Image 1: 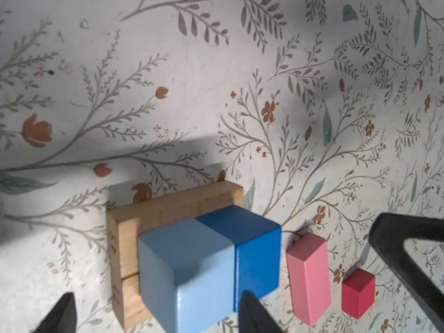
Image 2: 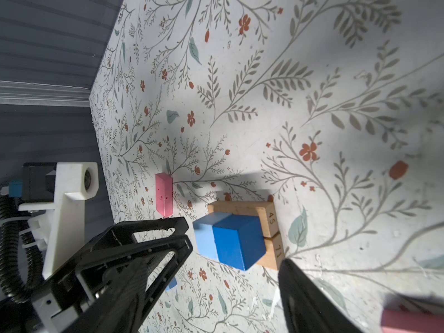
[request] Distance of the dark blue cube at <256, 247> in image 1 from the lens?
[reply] From the lens, the dark blue cube at <256, 247> in image 1 is about 130 mm away.
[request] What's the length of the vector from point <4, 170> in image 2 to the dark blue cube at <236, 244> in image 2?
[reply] The 3D distance between point <4, 170> in image 2 and the dark blue cube at <236, 244> in image 2 comes to 706 mm.
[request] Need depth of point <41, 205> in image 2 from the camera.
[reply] The camera depth at point <41, 205> in image 2 is 144 mm.
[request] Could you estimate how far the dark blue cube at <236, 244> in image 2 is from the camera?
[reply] Looking through the camera, the dark blue cube at <236, 244> in image 2 is about 144 mm away.
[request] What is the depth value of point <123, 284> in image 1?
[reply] Relative to the camera, point <123, 284> in image 1 sits at a depth of 121 mm.
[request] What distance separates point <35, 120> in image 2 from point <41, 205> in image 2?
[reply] In the real scene, point <35, 120> in image 2 and point <41, 205> in image 2 are separated by 607 mm, point to point.
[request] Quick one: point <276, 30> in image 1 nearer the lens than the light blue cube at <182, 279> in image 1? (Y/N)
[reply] N
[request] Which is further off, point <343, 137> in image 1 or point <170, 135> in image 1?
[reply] When point <343, 137> in image 1 and point <170, 135> in image 1 are compared by camera distance, the farther is point <343, 137> in image 1.
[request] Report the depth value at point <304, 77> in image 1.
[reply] Point <304, 77> in image 1 is at a depth of 208 mm.
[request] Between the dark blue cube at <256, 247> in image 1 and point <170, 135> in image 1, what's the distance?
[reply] Between the dark blue cube at <256, 247> in image 1 and point <170, 135> in image 1, the distance is 62 mm.
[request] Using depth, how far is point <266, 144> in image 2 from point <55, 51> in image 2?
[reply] The actual distance between point <266, 144> in image 2 and point <55, 51> in image 2 is close to 579 mm.
